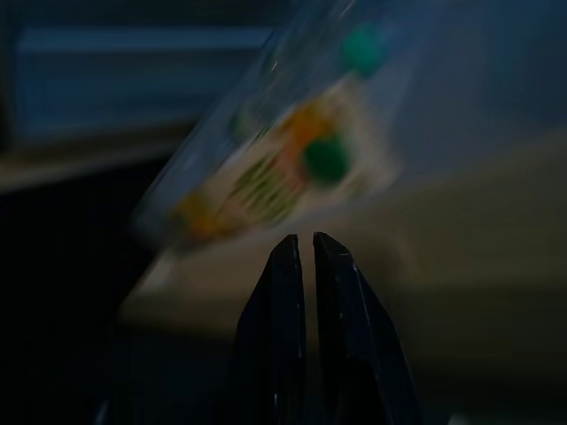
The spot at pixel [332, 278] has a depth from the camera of 3.2 inches.
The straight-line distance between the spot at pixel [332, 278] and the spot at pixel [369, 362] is 0.8 inches.
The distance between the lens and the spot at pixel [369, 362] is 2.5 inches.
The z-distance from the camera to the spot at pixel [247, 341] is 2.8 inches.
